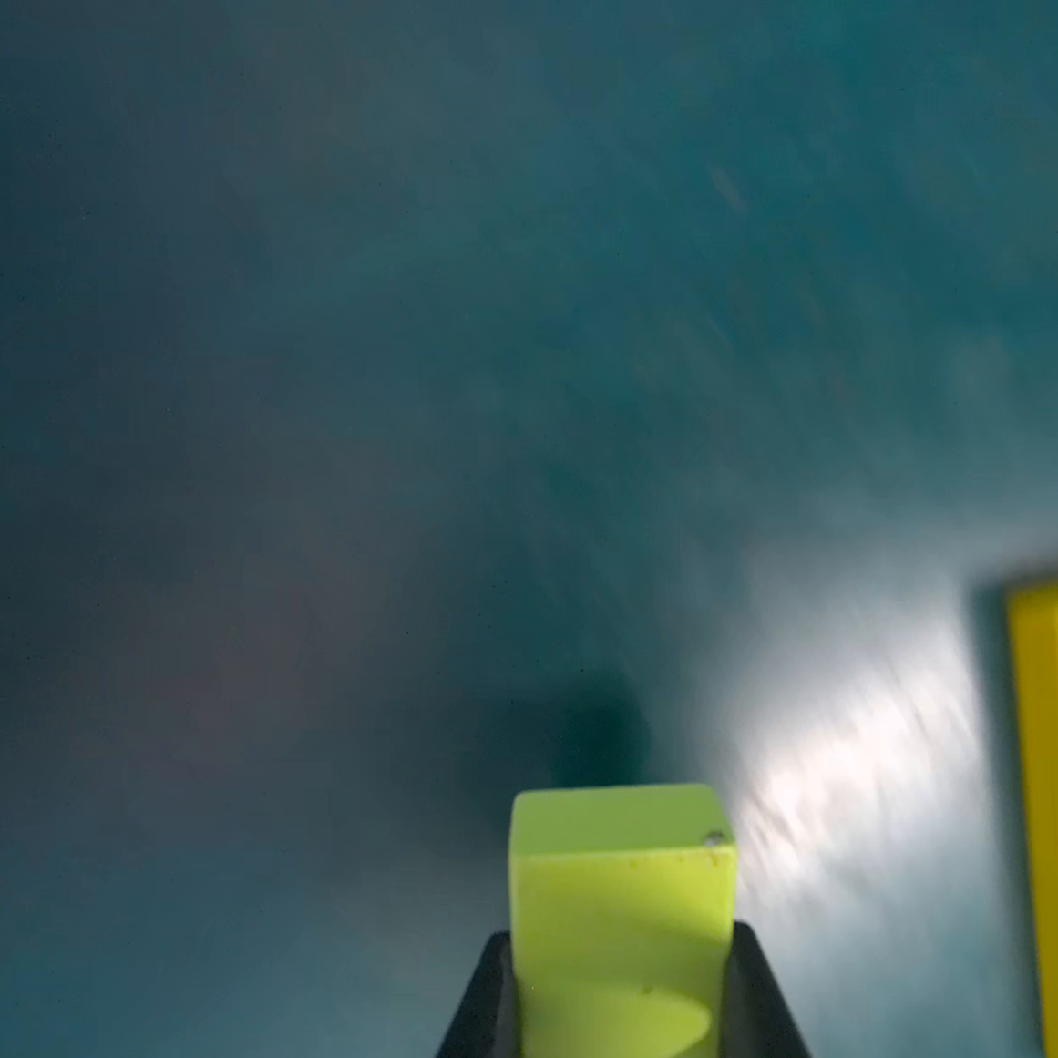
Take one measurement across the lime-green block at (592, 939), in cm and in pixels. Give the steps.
Actual span ≈ 2.9 cm
Opposite edges: (512, 939), (731, 939)
Span in pixels = 731 - 512 = 219 px
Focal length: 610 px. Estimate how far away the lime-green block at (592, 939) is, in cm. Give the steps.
Depth = focal length × actual span / span in pixels = 610 × 2.9 / 219 = 8.1 cm
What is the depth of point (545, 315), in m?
0.097
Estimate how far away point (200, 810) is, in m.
0.111
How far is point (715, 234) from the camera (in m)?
0.095
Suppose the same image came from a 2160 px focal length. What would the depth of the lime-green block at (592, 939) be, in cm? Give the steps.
Depth = focal length × actual span / span in pixels = 2160 × 2.9 / 219 = 28.6 cm
